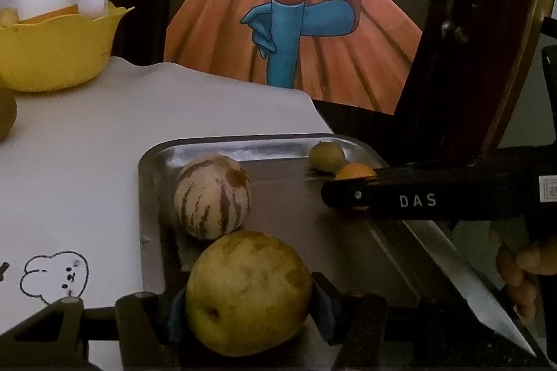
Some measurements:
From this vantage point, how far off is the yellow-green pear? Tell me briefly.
11.5 centimetres, roughly.
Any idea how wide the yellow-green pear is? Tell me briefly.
My estimate is 4.6 centimetres.
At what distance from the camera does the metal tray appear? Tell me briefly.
The metal tray sits about 24.5 centimetres away.
